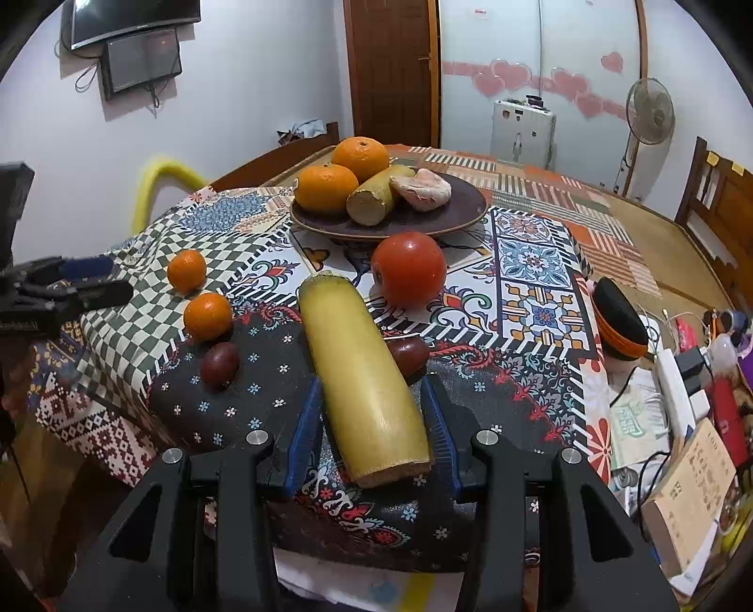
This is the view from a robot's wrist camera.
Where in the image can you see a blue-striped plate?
Blue-striped plate not found.
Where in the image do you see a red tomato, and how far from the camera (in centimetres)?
(x=408, y=269), 16.6 cm
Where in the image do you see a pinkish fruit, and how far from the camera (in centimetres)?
(x=421, y=189), 23.9 cm
